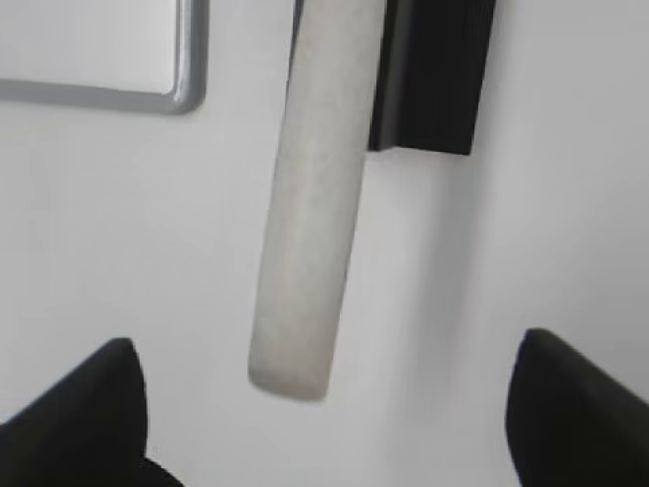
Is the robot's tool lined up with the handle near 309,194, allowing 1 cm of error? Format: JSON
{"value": false}
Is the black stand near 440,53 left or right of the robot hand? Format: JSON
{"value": "right"}
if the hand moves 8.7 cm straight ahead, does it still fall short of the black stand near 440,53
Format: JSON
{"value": true}
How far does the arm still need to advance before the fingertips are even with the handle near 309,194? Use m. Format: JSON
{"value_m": 0.028}
